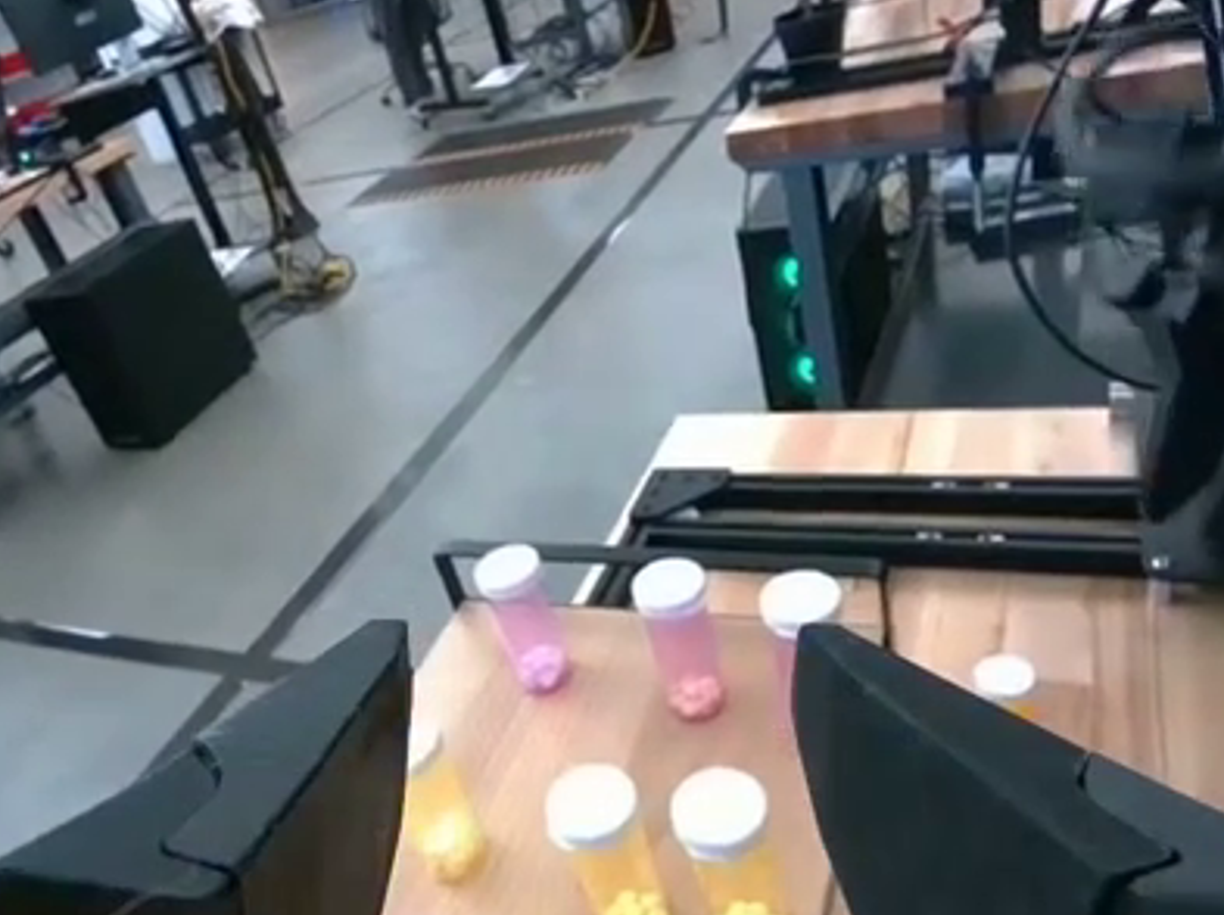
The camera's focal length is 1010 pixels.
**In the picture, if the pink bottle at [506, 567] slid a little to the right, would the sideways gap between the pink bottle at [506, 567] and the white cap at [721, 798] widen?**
No.

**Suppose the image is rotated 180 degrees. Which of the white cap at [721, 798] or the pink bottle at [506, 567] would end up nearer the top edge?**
The white cap.

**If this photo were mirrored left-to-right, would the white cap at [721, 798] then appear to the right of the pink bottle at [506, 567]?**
No.

